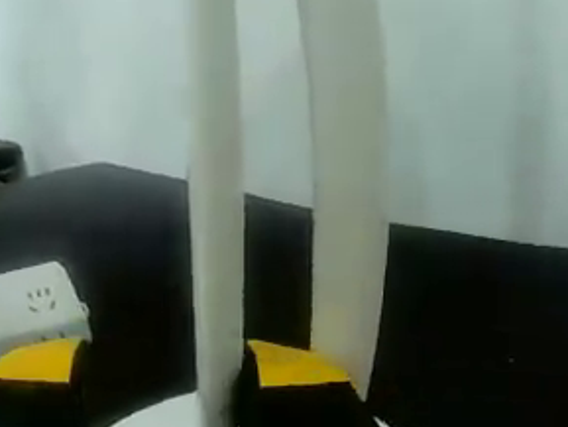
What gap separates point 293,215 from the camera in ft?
1.477

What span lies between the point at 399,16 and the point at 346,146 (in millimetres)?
326

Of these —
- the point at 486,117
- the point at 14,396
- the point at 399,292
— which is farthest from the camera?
the point at 486,117

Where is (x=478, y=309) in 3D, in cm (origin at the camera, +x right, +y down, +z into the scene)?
(13.4, 6.7, 25.4)

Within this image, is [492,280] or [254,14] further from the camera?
[254,14]

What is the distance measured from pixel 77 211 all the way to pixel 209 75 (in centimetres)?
48.8

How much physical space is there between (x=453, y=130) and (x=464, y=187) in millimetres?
53

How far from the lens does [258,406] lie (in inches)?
3.47

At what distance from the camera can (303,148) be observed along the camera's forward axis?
1.551ft

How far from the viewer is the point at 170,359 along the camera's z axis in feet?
0.747

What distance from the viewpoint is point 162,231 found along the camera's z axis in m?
0.426

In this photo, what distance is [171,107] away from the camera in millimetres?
610

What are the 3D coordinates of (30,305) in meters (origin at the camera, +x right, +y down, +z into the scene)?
(-0.149, 0.062, 0.215)

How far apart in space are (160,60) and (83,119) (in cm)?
34.1

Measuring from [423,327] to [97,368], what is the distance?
0.196 m

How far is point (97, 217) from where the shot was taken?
0.469m

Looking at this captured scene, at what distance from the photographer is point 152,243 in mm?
396

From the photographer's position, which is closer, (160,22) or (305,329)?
(305,329)

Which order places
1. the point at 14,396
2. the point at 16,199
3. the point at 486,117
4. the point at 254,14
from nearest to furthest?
the point at 14,396
the point at 486,117
the point at 254,14
the point at 16,199

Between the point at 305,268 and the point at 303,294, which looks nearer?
the point at 303,294

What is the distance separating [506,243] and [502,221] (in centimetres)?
2.1

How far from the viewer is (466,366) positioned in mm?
205

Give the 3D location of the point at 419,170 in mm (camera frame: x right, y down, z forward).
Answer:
(134, -37, 389)
